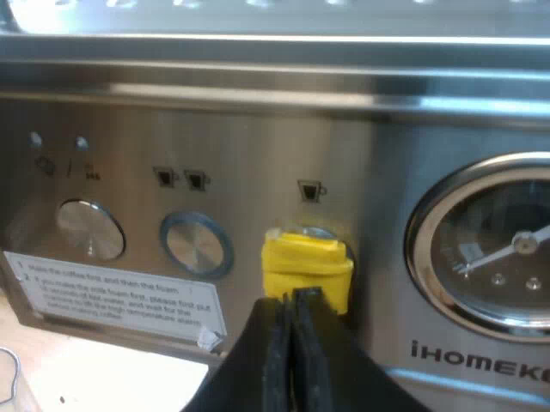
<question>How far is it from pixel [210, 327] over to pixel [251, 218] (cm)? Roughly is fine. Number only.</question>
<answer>5</answer>
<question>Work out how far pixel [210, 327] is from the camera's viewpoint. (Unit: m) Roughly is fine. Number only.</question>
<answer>0.16</answer>
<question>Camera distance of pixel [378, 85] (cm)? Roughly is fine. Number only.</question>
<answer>10</answer>
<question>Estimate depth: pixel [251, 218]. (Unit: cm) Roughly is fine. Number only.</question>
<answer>13</answer>
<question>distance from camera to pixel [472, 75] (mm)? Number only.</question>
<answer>97</answer>
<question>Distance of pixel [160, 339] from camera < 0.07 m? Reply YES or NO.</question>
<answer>NO</answer>
